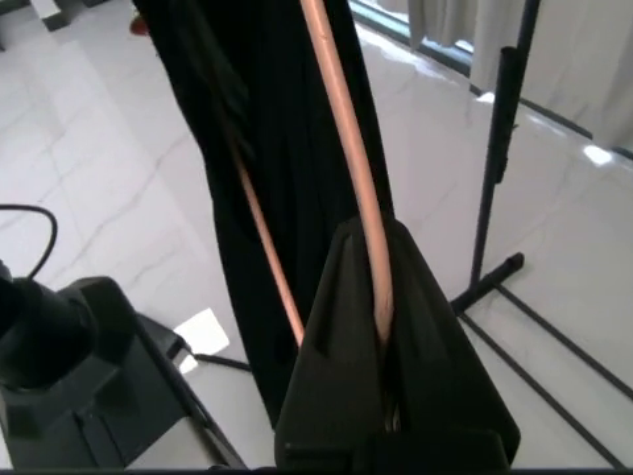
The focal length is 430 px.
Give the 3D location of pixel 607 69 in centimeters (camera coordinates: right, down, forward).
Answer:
(97.3, -56.3, 137.7)

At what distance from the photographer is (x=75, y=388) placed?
40.1cm

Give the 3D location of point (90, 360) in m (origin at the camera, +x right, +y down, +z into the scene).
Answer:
(-0.215, 0.118, 0.413)

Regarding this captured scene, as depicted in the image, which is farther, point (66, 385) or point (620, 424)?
point (620, 424)

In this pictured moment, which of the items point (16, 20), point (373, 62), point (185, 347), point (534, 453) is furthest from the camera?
point (16, 20)

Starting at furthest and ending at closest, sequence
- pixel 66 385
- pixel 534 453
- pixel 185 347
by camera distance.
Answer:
pixel 185 347, pixel 534 453, pixel 66 385

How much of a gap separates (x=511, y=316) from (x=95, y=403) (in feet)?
3.635

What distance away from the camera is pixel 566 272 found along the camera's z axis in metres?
1.254

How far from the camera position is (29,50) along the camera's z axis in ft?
9.772

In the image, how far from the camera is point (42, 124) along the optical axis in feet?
7.607

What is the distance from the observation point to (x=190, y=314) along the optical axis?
4.548 feet

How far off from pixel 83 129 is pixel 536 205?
212.3cm

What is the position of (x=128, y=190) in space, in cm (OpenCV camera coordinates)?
(-79.2, -19.8, 183.3)

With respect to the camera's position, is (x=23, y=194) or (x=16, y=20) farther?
(x=16, y=20)

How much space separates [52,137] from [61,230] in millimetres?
744

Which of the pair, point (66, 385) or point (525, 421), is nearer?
point (66, 385)

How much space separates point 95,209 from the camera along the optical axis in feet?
5.886

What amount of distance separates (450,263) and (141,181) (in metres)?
1.317

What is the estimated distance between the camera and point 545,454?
0.972 meters

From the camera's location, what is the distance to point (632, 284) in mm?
1192

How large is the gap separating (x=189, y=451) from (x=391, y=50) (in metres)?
2.208

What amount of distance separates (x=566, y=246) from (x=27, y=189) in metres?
2.232

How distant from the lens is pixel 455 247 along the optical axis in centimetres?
138.2
